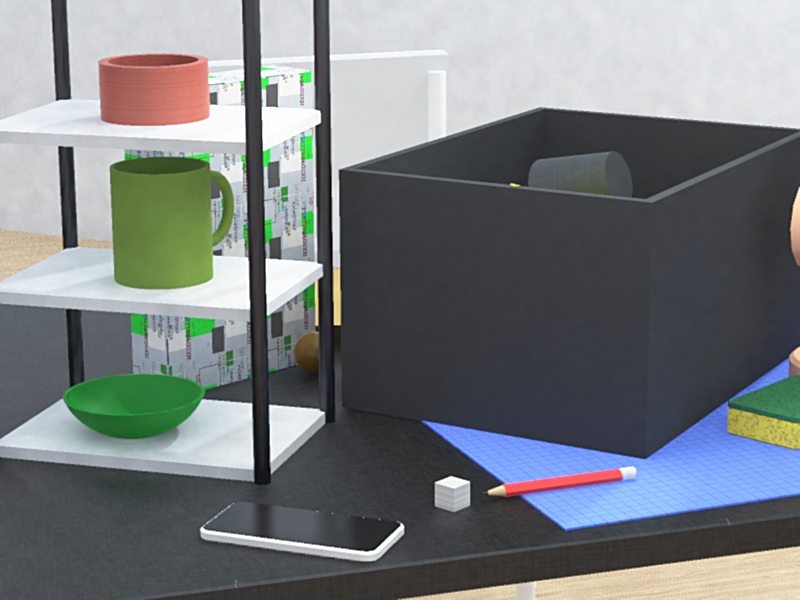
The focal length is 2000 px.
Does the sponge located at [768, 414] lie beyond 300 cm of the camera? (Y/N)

N

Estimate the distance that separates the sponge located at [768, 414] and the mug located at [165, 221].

My estimate is 54 cm.

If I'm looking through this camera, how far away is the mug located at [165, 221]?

I'd say 165 cm.

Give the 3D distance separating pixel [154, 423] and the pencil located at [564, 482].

The distance is about 35 cm.

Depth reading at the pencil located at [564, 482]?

Depth: 160 cm.

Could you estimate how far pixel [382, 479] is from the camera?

Its depth is about 164 cm.

